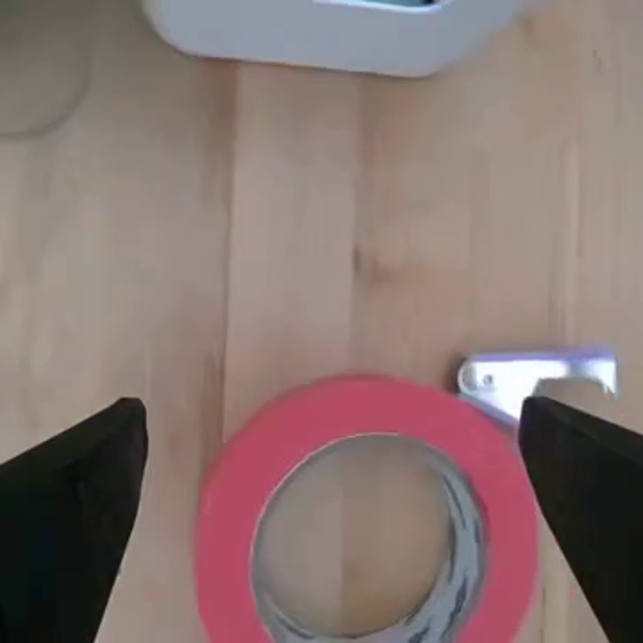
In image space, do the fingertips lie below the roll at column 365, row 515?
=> No.
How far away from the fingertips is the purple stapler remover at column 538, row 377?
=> Close to 11.7 cm.
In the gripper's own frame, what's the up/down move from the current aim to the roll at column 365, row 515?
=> You need 7.8 cm down.
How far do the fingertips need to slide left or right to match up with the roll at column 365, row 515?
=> 1.7 cm right, more or less.
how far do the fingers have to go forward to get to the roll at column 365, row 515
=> 7.5 cm more.
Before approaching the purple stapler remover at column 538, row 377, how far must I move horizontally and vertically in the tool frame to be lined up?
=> It's 7.6 cm right and 2.9 cm down in the gripper's frame.
